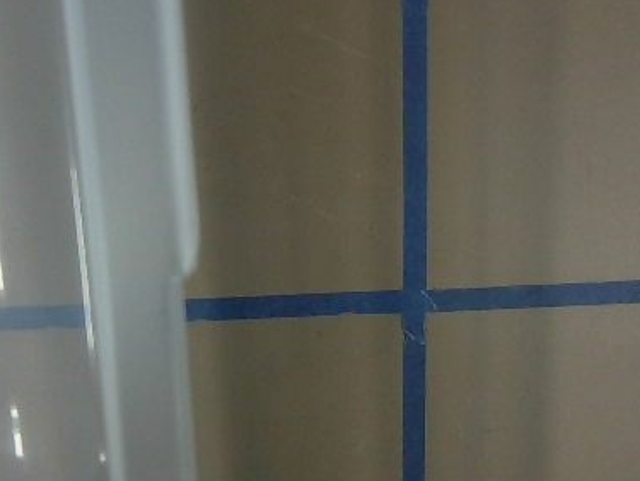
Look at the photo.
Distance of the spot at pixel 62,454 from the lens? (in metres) About 0.336m
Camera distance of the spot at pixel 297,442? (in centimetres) About 34.6cm
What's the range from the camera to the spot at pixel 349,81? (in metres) About 0.313m
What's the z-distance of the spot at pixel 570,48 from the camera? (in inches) About 12.5in
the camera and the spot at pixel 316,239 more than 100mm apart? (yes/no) Yes
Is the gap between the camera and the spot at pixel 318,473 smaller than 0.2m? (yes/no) No
